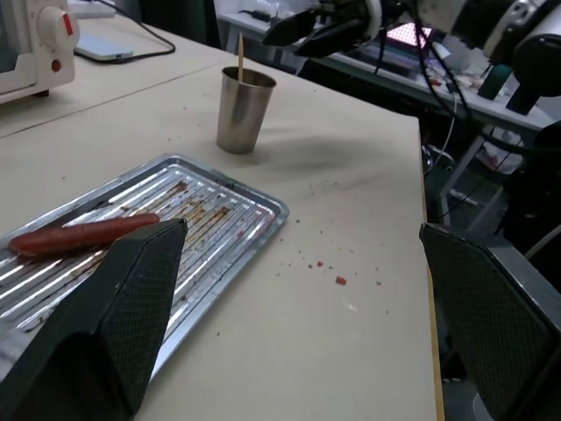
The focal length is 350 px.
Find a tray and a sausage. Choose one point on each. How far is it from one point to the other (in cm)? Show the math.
Tray: pixel (232, 218), depth ≈ 30.5 cm
Sausage: pixel (53, 240), depth ≈ 22.6 cm
Offset in the image plane ≈ 10.8 cm
Depth offset = 30.5 - 22.6 = 7.9 cm
Total distance = sqrt(offset in the image plane^2 + depth offset^2) = sqrt(10.8^2 + 7.9^2) = 13.4 cm
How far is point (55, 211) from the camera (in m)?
0.25
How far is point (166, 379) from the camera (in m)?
0.18
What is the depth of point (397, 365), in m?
0.22
